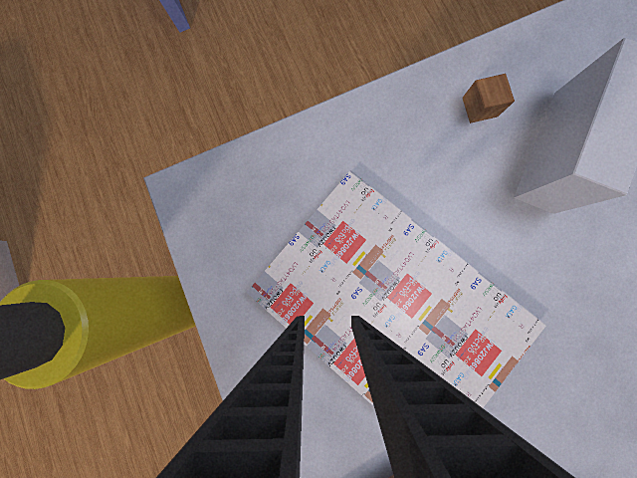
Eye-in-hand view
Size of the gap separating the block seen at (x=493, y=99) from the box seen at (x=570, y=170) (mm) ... 39
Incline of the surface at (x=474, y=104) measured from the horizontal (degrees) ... 90
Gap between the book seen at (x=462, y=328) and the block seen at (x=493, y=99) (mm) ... 107
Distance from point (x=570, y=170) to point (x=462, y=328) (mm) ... 137
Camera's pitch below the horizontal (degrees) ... 83
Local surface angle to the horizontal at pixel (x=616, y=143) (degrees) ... 0
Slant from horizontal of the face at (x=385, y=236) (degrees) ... 0
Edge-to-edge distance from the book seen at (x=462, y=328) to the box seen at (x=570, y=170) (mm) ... 75
